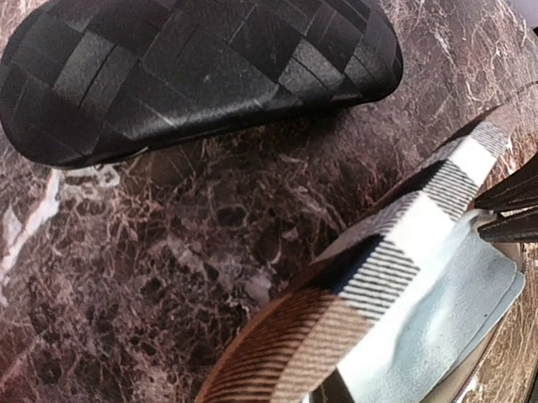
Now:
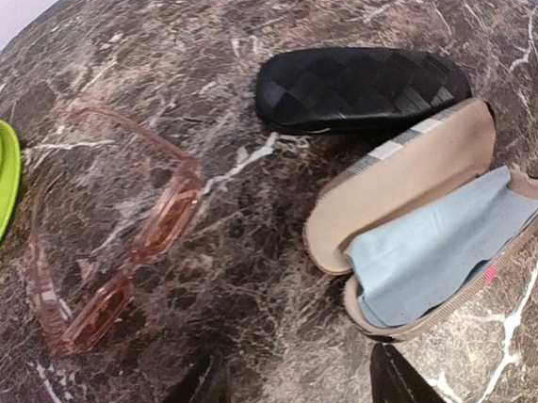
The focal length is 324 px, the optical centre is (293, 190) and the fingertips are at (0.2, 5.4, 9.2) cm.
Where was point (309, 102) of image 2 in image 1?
[98, 104]
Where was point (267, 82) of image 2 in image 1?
[10, 75]
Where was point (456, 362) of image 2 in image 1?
out of view
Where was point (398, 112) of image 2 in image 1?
[284, 95]
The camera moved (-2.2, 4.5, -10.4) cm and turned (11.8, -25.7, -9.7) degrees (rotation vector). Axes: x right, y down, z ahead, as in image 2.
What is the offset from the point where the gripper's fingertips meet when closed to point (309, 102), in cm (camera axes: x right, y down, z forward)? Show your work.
Match in image 1: (98, 104)
Lens distortion: large, but it has little effect on this depth
Corrected for the turn = (98, 104) rotated by (-11.8, 25.7, 9.7) degrees = (275, 165)
Parallax in y = 165 - 102 = 63 px
Pixels from centre = 165 - 190 = -25 px
Depth = (focal length * move down - pixels from centre * move ahead) / parallax = (324 * 4.5 - (-25) * (-10.4)) / 63 = (1458 - 260) / 63 = 1198 / 63 = 19.0 cm
Right of the camera = (x - centre x) * depth / focal length = (309 - 293) * 19.0 / 324 = 0.9 cm
Down from the camera = (y - centre y) * depth / focal length = (102 - 190) * 19.0 / 324 = -5.2 cm
From the fingertips = (right, down, depth) - fingertips = (0.9, -5.2, 19.0) - (0.2, 5.4, 9.2) = (0.7, -10.6, 9.8) cm
Between the fingers? no
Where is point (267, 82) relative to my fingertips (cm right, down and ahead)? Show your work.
Match in image 1: (10, 75)
Lens distortion: too large to triangulate
Depth ≈ 20.4 cm
Right of the camera ≈ -1.7 cm
Down from the camera ≈ -7.1 cm
From the fingertips = (right, down, depth) - fingertips = (-1.7, -7.1, 20.4) - (0.2, 5.4, 9.2) = (-1.9, -12.5, 11.2) cm
Between the fingers? no
